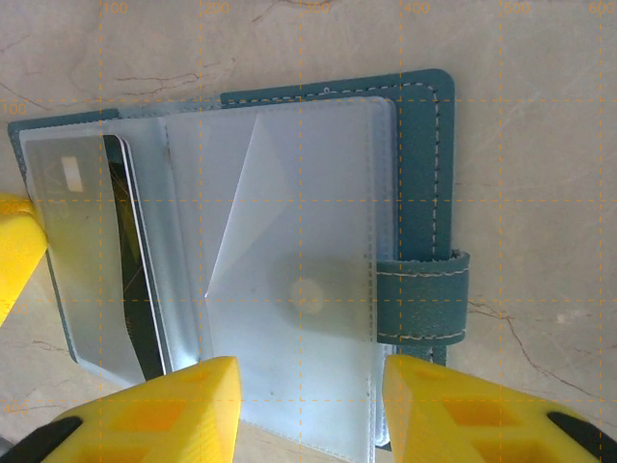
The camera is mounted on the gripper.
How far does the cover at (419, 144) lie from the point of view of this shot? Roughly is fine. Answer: 3 inches.
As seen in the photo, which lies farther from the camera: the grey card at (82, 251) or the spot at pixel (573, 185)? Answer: The grey card at (82, 251).
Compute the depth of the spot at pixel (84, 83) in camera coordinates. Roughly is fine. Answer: 5 inches.
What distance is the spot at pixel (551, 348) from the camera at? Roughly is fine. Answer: 4 inches.
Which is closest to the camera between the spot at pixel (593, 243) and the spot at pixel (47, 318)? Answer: The spot at pixel (593, 243).
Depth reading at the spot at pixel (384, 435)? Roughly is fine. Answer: 4 inches.
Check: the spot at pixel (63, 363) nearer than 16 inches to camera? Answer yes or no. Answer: Yes.
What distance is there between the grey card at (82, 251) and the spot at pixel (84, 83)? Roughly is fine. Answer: 2 inches.
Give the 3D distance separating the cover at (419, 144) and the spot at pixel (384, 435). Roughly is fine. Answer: 3 inches.
